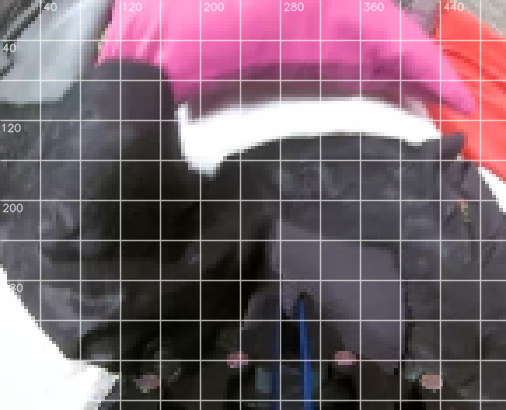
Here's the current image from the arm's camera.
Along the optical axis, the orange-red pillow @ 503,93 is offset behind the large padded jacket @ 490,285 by 19.7 cm.
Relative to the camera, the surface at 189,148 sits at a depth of 26.1 cm.
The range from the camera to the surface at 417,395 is 4.9 cm.
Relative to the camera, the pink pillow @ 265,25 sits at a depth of 16.5 cm.
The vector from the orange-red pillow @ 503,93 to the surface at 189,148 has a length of 58.4 cm.
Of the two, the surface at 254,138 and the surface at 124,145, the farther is the surface at 254,138.
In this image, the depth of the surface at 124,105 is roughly 13.0 cm.
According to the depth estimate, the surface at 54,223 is 9.4 cm from the camera.
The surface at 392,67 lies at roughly 20.1 cm from the camera.
